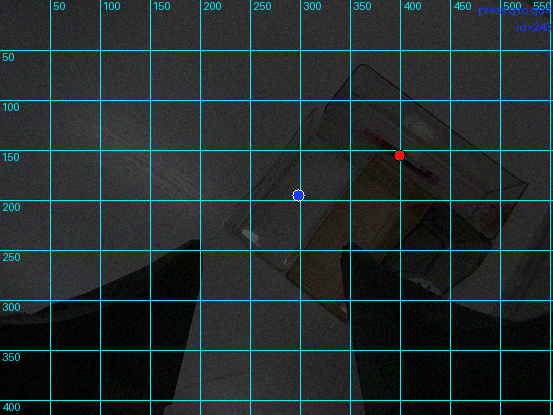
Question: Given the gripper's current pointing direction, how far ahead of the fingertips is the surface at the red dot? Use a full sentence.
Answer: Moving straight along its axis, the tool tip reaches the level of the surface at the red dot after 236 millimetres.

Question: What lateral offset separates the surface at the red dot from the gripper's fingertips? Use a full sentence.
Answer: The left/right displacement of the surface at the red dot relative to the tool tip is 147 millimetres right.

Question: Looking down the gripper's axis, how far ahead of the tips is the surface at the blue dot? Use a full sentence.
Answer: To be level with the surface at the blue dot, the gripper must still advance 189 millimetres.

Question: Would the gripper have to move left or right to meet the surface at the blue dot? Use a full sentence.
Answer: With the gripper as reference, the surface at the blue dot sits to the right.

